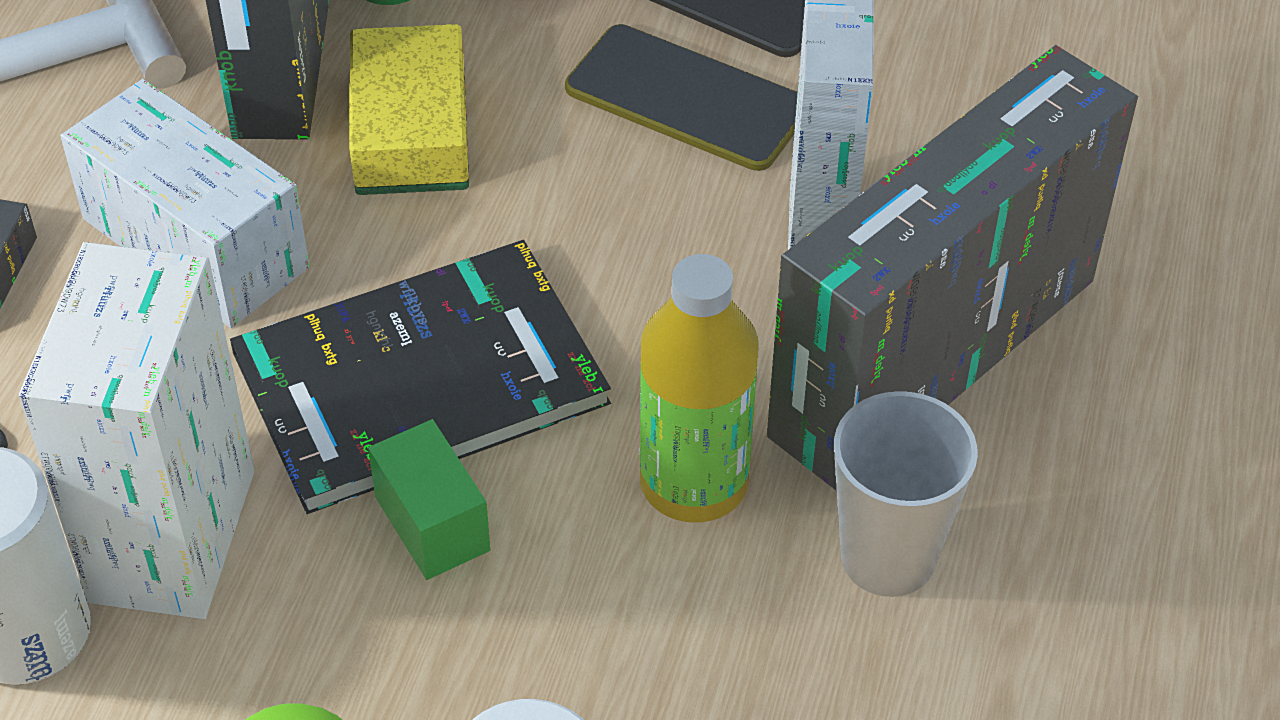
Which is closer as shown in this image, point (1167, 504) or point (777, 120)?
point (1167, 504)

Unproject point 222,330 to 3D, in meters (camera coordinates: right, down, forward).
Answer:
(-0.212, -0.015, 1.145)

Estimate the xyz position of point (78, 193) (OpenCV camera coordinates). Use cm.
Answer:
(-33.3, -9.9, 134.1)

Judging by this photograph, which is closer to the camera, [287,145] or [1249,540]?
[1249,540]

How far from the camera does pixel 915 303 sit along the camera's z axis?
115.4 cm

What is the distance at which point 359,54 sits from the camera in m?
1.394

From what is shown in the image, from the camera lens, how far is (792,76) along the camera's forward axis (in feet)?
4.734

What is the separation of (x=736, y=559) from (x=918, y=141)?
1.104ft

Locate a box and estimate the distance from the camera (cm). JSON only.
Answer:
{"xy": [141, 428], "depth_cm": 105.6}

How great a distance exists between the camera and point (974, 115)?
47.43 inches

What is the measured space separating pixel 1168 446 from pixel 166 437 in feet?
1.807

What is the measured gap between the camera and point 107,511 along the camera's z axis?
3.661 feet

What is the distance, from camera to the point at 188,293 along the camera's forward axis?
3.577 ft

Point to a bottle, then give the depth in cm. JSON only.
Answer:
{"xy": [697, 395], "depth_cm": 113.7}

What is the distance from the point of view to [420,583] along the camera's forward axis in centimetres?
119.7

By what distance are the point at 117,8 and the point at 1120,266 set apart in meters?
0.649

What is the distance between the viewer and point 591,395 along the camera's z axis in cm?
126.0

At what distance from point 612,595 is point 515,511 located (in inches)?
2.98

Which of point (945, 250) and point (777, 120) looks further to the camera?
point (777, 120)
